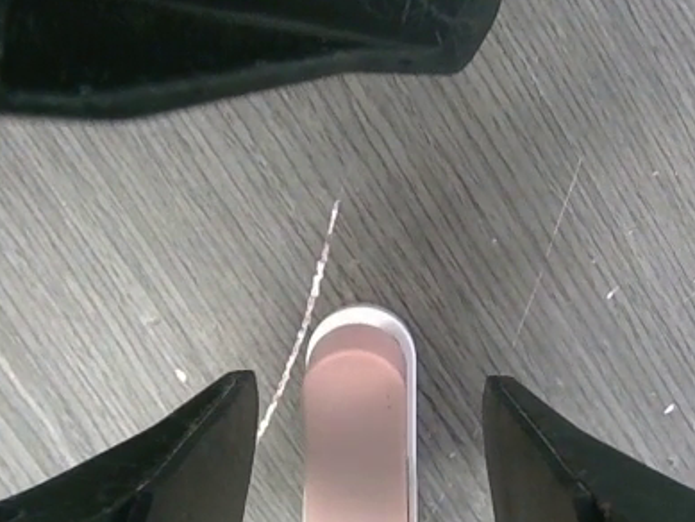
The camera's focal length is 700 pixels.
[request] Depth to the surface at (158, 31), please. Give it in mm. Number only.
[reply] 64
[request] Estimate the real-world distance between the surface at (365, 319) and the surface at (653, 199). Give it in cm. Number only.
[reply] 7.8
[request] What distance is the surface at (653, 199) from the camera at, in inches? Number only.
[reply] 6.8
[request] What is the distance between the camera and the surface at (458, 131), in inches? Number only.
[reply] 6.9
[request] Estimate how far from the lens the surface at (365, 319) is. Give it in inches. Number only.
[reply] 7.0
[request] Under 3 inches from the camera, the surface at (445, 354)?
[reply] no
